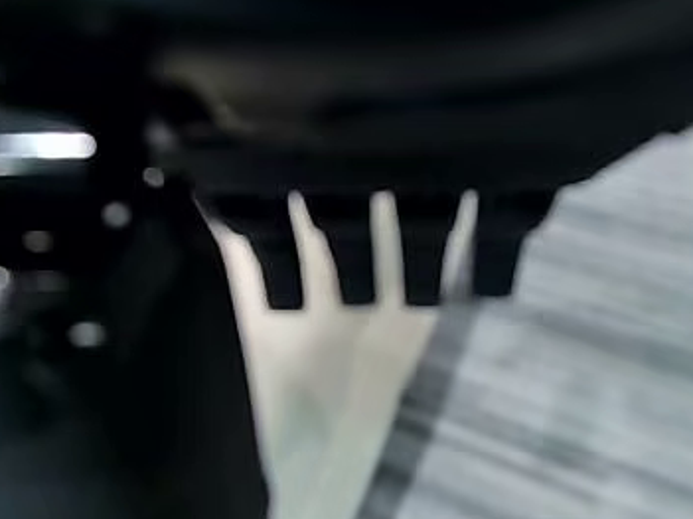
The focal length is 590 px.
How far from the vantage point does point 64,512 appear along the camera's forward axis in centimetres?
6.9

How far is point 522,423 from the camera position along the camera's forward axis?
0.649m

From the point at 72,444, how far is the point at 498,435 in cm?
64.4

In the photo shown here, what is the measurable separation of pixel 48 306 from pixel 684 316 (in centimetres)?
72.6

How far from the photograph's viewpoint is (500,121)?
0.062m

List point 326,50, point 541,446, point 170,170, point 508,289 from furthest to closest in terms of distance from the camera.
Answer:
1. point 541,446
2. point 508,289
3. point 170,170
4. point 326,50

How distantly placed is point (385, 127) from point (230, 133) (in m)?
0.017

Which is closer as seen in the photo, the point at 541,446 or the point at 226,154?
the point at 226,154

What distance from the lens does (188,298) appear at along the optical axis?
0.253 feet

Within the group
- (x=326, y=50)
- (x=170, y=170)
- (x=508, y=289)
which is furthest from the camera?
(x=508, y=289)

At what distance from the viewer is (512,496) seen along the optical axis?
0.623 m

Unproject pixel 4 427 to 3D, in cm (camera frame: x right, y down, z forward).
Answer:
(-3.4, 1.7, 6.3)

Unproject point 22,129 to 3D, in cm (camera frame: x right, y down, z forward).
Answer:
(-3.2, -1.3, 6.6)

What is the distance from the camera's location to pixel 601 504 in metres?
0.595

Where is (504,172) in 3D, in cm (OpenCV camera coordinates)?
(1.9, -1.0, 7.1)

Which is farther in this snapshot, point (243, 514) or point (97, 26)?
point (243, 514)

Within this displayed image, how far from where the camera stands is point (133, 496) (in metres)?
0.072

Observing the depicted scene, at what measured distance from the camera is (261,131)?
0.067m

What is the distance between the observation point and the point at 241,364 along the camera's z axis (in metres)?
0.087

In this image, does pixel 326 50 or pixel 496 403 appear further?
pixel 496 403

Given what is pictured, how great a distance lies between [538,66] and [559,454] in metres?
0.656
